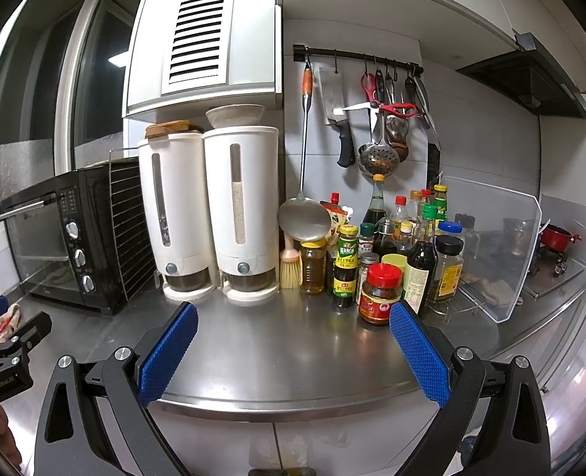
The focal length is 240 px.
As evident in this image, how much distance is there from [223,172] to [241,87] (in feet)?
0.76

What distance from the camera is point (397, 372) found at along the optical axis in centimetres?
32.5

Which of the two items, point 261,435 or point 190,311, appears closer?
point 190,311

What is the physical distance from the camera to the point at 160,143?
40.7 cm

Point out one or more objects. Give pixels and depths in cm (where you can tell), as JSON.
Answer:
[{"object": "clear splash guard", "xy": [494, 247]}, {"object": "wall rail", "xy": [362, 58], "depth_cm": 51.6}]

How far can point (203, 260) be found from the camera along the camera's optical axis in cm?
55.1

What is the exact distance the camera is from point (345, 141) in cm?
57.8

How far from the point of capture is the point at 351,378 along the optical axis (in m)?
0.33

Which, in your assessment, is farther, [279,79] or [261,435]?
[279,79]

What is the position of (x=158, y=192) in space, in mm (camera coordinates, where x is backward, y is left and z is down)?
(-445, 285, -96)

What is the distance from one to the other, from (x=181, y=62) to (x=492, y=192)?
0.84 metres

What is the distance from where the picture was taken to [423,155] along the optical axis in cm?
63.3

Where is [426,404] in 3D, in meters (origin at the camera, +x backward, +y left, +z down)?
(-0.285, -0.228, 0.283)

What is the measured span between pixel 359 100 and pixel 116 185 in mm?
660

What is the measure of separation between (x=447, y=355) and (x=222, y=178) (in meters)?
0.47

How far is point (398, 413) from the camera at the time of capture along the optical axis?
0.29 m

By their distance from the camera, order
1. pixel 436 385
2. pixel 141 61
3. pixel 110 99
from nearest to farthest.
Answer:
1. pixel 436 385
2. pixel 141 61
3. pixel 110 99

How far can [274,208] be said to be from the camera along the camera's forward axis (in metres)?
0.52
